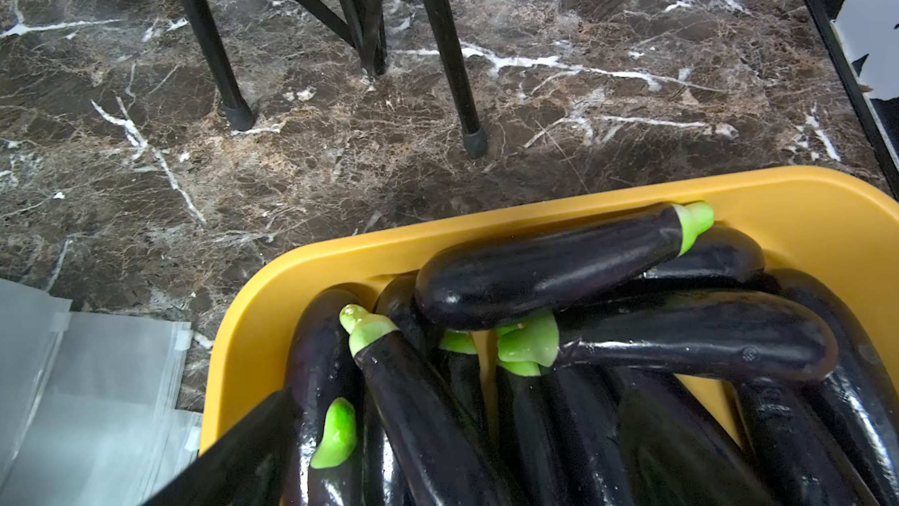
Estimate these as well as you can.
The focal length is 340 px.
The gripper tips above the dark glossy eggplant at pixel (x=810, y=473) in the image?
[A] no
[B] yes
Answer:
B
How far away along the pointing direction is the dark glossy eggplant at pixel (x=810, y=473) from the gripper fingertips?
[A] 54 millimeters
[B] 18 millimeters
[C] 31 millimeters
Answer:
C
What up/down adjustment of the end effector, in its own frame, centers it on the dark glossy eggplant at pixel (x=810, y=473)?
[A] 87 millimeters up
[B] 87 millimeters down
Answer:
B
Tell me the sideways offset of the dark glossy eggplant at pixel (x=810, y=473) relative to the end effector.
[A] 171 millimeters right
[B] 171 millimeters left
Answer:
A
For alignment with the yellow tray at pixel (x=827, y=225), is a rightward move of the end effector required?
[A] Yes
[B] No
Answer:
A
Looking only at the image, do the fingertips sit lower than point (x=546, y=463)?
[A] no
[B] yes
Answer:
A
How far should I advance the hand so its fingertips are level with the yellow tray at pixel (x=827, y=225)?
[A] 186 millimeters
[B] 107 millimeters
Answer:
B
